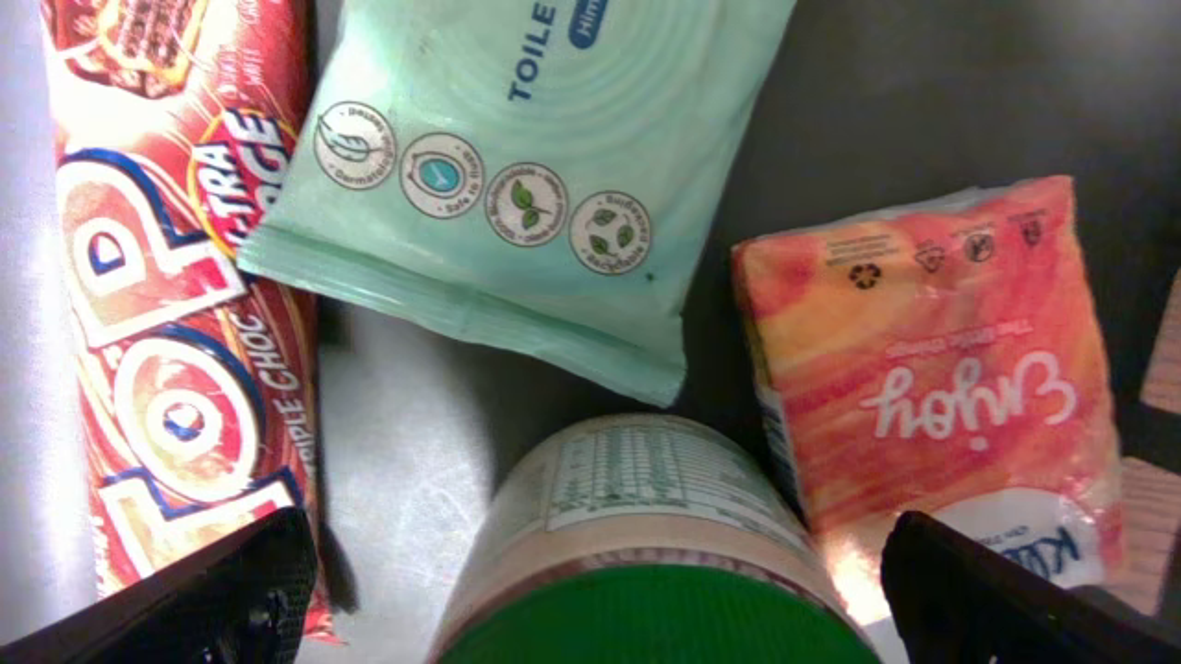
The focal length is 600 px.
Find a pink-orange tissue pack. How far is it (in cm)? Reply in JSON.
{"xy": [919, 307], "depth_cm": 9.6}
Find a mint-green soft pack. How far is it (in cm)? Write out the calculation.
Location: (493, 209)
Edges: (321, 83), (718, 200)
Apparent span = sqrt((718 - 321)^2 + (200 - 83)^2) = 414 px
True span ≈ 7.0 cm
Distance = focal length * true span / apparent span = 600 * 7.0 / 414 = 10.1 cm
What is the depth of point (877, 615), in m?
0.107
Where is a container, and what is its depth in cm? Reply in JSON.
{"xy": [646, 563], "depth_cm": 7.1}
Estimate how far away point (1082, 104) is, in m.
0.111
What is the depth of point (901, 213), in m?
0.100
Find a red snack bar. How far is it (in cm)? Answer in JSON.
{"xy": [178, 72], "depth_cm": 10.5}
